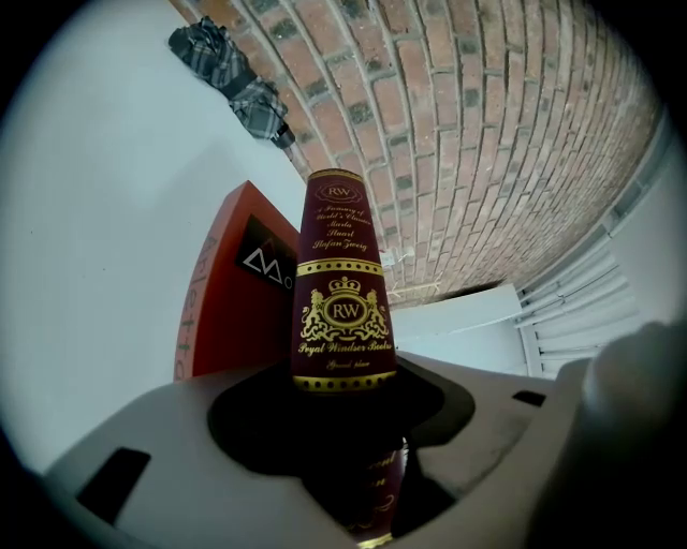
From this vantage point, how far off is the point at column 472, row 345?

183.3 centimeters or so.

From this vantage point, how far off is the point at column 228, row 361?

8.4 centimeters or so.

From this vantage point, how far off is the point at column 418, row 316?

121.8 centimeters or so.

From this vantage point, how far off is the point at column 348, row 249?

10.2 centimeters or so.

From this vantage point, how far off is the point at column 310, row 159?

30.9 centimeters or so.

